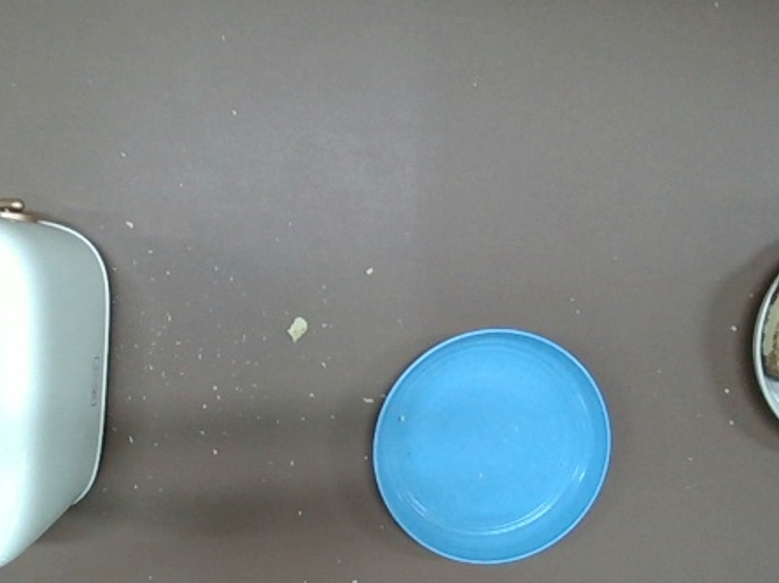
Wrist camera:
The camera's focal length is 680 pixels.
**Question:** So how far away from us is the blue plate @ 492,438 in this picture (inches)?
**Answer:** Estimated at 22.6 in.

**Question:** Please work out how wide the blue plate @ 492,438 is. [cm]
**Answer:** Around 19.8 cm, I'd say.

